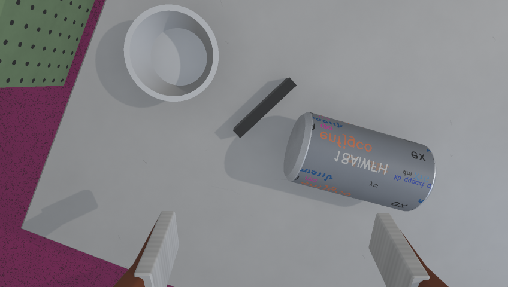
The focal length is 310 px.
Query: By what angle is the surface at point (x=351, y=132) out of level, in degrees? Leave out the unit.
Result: 56
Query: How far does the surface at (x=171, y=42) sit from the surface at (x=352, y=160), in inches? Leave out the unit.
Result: 8
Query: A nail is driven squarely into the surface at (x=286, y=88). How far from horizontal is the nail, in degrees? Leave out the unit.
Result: 90
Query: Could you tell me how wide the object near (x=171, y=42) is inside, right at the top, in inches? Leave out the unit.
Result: 3
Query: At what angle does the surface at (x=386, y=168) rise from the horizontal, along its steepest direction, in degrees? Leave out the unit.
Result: 13
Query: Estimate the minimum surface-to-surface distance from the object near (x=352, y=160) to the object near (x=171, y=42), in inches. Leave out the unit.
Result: 3
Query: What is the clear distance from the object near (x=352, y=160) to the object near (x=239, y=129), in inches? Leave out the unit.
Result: 1
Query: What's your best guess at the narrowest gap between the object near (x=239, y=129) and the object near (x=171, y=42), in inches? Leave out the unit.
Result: 2
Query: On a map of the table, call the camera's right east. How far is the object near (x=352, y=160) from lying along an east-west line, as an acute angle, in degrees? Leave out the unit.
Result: 16
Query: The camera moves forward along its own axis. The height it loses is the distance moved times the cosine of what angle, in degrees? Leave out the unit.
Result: 12
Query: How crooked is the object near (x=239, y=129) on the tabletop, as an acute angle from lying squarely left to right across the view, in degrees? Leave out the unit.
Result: 43
